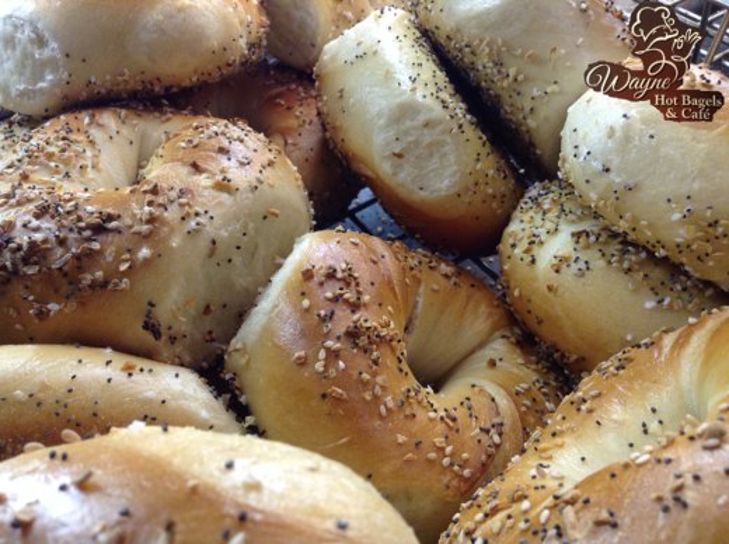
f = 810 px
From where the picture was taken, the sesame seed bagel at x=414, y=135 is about 32 cm away.
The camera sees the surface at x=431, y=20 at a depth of 34 cm.
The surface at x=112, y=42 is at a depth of 31 cm.
